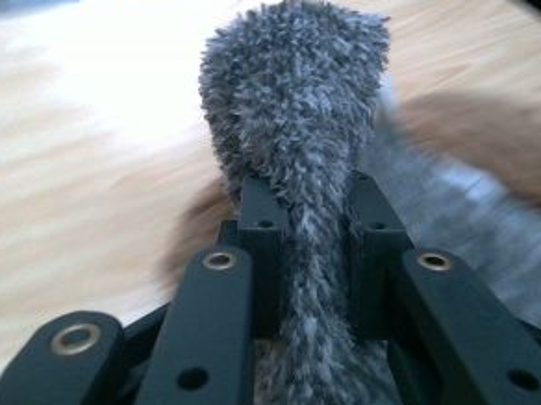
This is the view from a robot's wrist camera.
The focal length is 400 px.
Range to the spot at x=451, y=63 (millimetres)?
371 mm
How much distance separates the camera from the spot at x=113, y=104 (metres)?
0.299 m
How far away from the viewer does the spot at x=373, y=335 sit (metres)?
0.087 m
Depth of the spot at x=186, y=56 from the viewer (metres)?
0.339 m
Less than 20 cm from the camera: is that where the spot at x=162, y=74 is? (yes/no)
no
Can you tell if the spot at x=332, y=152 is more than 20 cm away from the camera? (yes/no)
no
